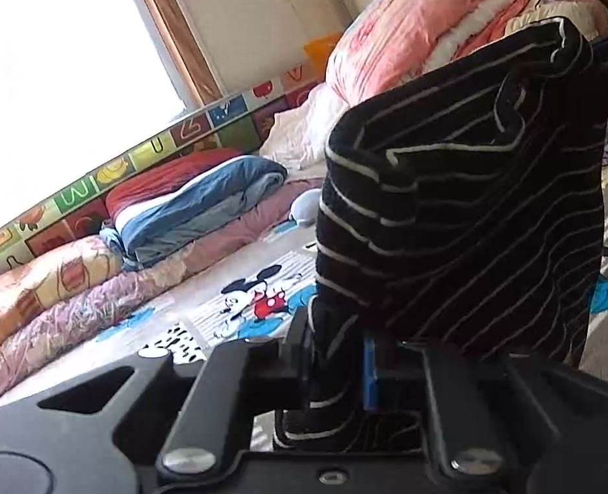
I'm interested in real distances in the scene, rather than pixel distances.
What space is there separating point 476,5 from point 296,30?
113.0 centimetres

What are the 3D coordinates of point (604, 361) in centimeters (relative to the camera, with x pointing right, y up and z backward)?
(30.7, -12.6, -42.7)

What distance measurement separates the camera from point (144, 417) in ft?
0.253

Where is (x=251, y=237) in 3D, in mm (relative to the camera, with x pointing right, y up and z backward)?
(-155, 26, -1441)

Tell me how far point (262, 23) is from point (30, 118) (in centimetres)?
105.5

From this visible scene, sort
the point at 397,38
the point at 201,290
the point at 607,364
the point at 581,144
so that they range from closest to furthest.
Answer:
the point at 581,144 < the point at 607,364 < the point at 397,38 < the point at 201,290

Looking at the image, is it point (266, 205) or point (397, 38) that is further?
point (266, 205)

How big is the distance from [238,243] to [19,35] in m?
1.304

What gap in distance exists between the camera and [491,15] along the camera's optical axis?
39.89 inches

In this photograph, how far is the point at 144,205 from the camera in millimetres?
1523

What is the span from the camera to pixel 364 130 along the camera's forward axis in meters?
0.131

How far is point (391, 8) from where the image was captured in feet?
3.760

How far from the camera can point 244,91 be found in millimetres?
1891

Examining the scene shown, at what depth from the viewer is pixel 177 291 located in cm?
131.3

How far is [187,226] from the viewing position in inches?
56.54

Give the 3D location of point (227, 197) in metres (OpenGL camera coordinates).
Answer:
(-0.236, 0.151, -1.487)

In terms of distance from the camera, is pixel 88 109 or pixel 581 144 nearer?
pixel 581 144

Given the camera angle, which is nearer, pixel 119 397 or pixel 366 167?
pixel 119 397

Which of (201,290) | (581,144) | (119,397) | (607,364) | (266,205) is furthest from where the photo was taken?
(266,205)

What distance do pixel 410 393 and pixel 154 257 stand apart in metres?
1.380

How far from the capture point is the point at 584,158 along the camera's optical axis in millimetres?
166

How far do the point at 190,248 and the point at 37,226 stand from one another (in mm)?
696

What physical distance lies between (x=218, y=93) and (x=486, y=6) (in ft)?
3.904
